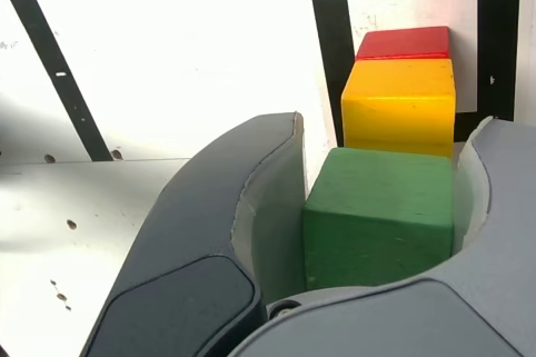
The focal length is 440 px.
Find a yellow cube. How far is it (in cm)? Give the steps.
Position in the image: (399, 100)
Edge pixels: (341, 107), (455, 107)
Size in pixels = 455 − 341 = 114 px
Physical size ≈ 4.0 cm
Distance = focal length × physical size / size in pixels = 440 × 4.0 / 114 = 15.4 cm
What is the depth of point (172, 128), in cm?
28.9
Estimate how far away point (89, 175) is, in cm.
33.3
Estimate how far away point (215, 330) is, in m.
0.06
